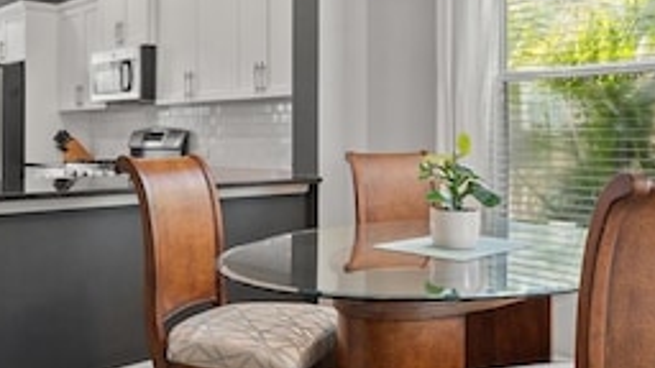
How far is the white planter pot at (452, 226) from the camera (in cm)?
209.6
